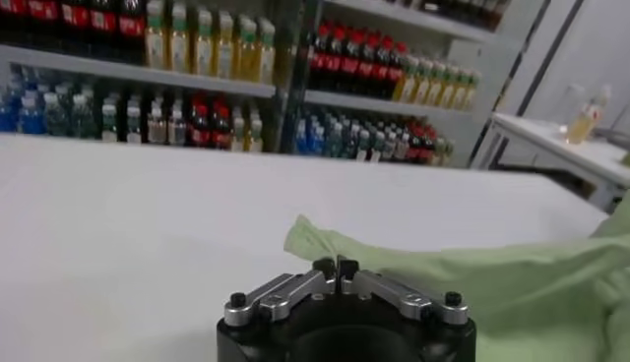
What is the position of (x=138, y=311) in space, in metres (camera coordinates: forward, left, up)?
(0.267, 0.147, -0.104)

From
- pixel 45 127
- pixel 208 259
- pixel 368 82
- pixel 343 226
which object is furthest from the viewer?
pixel 368 82

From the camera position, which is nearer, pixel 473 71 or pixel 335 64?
pixel 335 64

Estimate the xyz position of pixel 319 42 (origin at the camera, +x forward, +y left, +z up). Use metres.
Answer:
(1.191, -0.016, 0.527)

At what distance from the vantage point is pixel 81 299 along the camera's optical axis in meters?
0.265

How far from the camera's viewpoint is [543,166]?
2821mm

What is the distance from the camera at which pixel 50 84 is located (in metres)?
1.126

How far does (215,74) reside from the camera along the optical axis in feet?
3.715

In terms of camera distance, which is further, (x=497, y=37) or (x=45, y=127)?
(x=497, y=37)

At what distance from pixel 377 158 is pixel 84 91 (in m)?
1.169

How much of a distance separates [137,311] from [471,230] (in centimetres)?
46.5

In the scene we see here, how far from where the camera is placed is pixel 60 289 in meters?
0.267

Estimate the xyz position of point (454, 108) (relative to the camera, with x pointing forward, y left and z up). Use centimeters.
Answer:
(152.5, -65.6, 36.5)

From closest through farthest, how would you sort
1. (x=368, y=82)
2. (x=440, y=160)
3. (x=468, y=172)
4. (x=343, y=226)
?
(x=343, y=226) → (x=468, y=172) → (x=368, y=82) → (x=440, y=160)

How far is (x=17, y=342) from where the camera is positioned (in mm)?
228

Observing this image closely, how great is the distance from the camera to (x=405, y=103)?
1.423 metres

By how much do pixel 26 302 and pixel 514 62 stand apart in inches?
66.40

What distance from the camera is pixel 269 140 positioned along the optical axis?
1290 millimetres

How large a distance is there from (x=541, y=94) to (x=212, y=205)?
277.8 cm

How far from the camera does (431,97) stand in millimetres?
1456

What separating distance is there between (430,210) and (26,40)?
46.96 inches

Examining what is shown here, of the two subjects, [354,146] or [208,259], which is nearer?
[208,259]

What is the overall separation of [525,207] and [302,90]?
2.576ft
